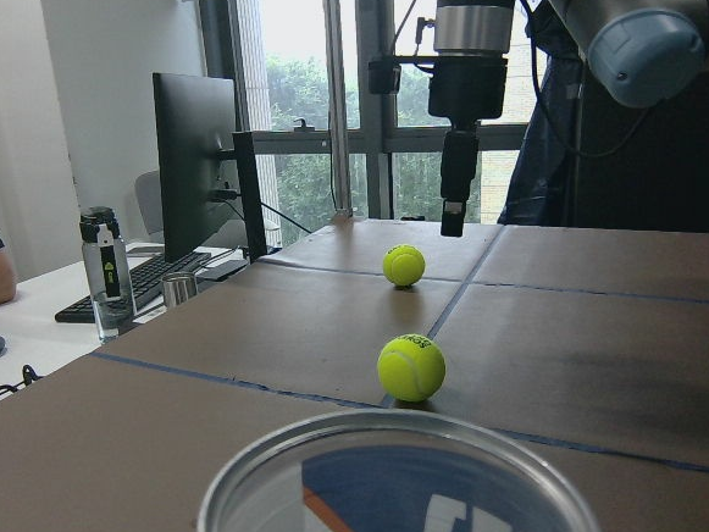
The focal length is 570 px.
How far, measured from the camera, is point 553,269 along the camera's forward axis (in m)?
0.958

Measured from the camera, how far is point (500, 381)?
60.7 cm

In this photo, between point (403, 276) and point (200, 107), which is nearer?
point (403, 276)

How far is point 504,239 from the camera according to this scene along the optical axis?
1.151 metres

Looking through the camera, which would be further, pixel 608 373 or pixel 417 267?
pixel 417 267

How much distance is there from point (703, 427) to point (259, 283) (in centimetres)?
66.2

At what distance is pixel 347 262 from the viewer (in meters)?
1.049

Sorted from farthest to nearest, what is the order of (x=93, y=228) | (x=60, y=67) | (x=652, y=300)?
(x=60, y=67)
(x=93, y=228)
(x=652, y=300)

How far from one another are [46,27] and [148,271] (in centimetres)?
126.8

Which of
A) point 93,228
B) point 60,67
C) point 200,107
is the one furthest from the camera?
point 60,67

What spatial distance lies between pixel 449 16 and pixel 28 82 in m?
2.097

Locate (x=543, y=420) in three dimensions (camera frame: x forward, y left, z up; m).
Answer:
(0.532, -0.176, -0.144)

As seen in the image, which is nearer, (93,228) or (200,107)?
(93,228)

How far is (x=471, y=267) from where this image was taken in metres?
0.988

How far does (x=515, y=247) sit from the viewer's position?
3.603ft

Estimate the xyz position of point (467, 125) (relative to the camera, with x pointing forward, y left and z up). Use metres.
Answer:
(0.507, -0.101, 0.125)

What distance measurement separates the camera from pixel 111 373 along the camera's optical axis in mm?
665

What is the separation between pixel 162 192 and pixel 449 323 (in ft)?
1.698

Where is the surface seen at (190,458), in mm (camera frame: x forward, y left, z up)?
(501, 145, -171)

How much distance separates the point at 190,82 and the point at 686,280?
0.896 meters

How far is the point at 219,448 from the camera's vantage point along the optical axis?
1.685ft

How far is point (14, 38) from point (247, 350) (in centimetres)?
197.9

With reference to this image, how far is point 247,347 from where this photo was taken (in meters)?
0.719
